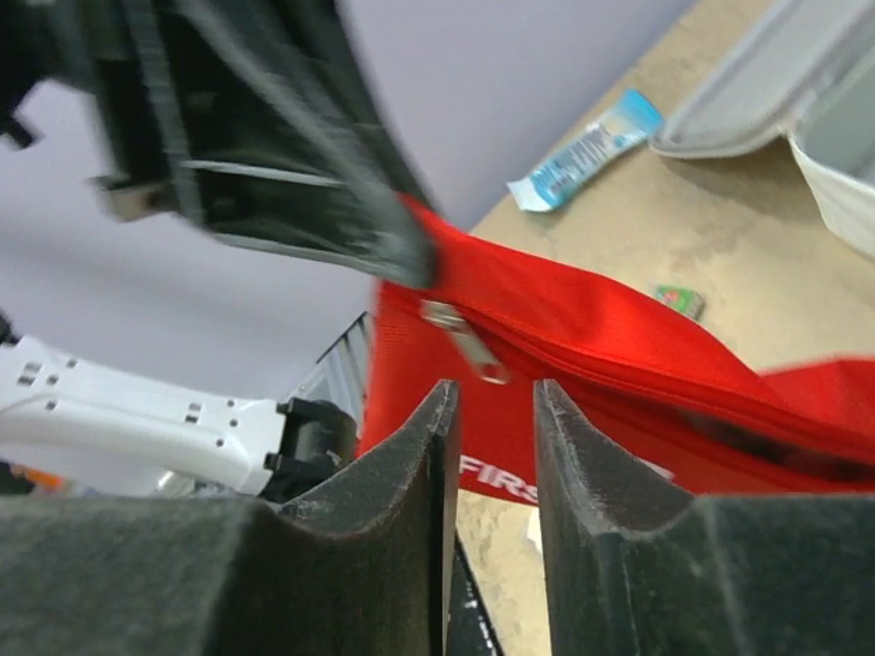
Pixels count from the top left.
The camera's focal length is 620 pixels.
**Should the hand be moved left or right to match up with the red pouch near (793, 430)?**
right

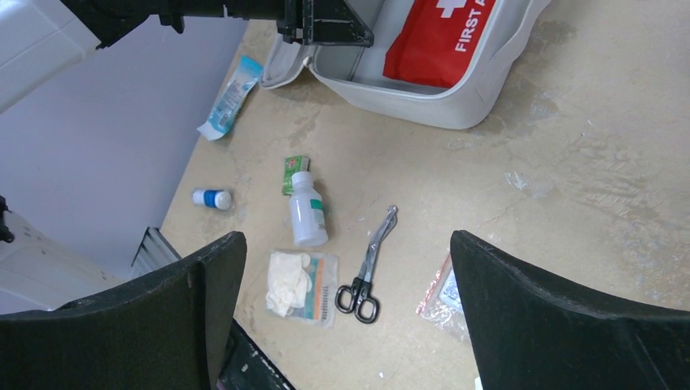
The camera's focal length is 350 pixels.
**Should the hand be moved left or right to match up with the red pouch near (430, 53)?**
right

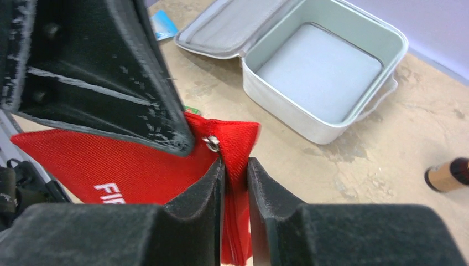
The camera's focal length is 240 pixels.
**Should the hand be moved left or right to match up with the bottle near (447, 177)?**
right

